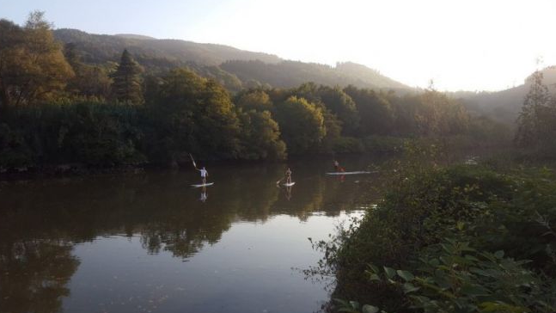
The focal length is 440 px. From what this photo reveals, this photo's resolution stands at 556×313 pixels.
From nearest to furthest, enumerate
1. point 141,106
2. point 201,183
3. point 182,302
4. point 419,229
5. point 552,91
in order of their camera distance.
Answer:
point 419,229 < point 182,302 < point 552,91 < point 201,183 < point 141,106

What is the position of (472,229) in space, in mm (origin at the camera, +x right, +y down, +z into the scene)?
(2931, 1096, 6626)

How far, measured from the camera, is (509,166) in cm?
1341

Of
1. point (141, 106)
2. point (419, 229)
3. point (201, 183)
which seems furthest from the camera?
point (141, 106)

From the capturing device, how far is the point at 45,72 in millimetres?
39323

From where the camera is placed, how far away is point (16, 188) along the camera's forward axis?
2812 cm

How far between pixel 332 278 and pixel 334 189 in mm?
17498

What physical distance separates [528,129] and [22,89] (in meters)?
40.5

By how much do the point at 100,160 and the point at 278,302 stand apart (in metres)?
32.8

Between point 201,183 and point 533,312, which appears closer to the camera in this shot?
point 533,312

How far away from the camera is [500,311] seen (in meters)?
3.23

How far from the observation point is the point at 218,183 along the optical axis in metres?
32.2

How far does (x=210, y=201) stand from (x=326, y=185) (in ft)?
34.1

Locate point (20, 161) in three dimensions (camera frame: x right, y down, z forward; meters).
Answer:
(-20.92, 0.38, 35.36)

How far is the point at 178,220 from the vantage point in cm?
1916

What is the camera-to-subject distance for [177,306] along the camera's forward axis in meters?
9.88

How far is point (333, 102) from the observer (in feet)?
250

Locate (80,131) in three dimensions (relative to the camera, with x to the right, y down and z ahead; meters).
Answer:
(-17.90, -2.30, 39.50)

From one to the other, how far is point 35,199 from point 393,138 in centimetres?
5863

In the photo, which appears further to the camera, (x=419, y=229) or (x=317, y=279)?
(x=317, y=279)

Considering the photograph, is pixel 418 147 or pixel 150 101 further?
pixel 150 101

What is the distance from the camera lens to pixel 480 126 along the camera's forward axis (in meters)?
73.0

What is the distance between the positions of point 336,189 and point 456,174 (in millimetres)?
18331
